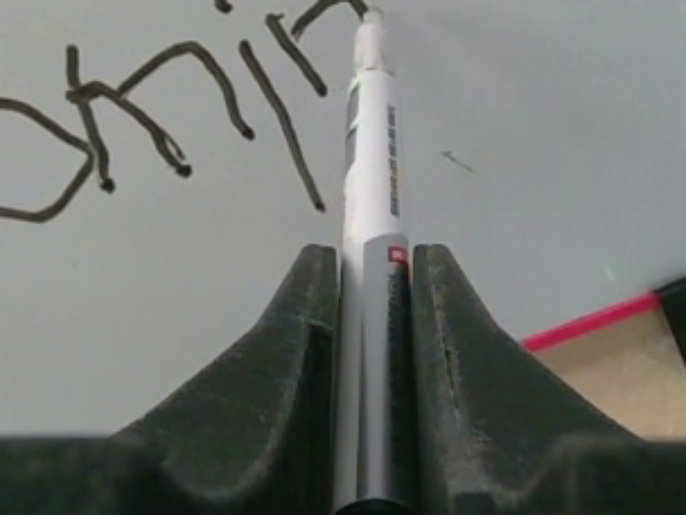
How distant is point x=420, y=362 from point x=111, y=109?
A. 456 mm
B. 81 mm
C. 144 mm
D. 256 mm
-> C. 144 mm
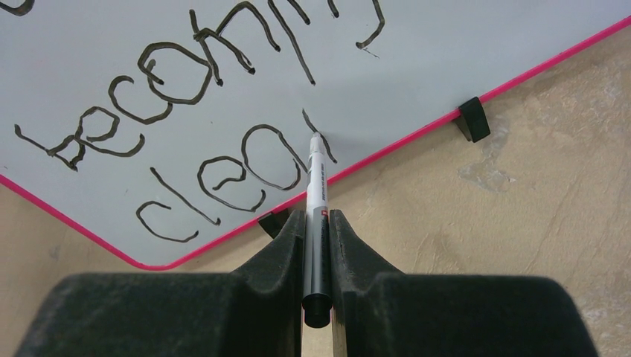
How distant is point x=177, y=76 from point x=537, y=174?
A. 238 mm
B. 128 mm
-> A. 238 mm
